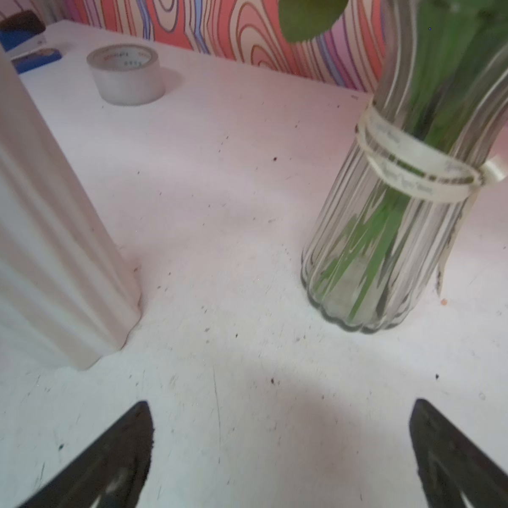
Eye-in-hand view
Question: how wide would u say the tape roll at (x=124, y=74) is
Use a full sentence.
Answer: From the image, the width of the tape roll at (x=124, y=74) is estimated at 0.094 meters.

Question: Which would the camera see as farther away: the tape roll at (x=124, y=74) or the tall white vase at (x=1, y=198)? Use a full sentence.
Answer: Out of the tape roll at (x=124, y=74) and the tall white vase at (x=1, y=198), the one further from the camera is the tape roll.

Question: I need the actual distance from the tape roll at (x=124, y=74) to the tall white vase at (x=1, y=198), not the on-screen one. Use a full sentence.
Answer: The distance from the tape roll at (x=124, y=74) to the tall white vase at (x=1, y=198) is 0.378 meters.

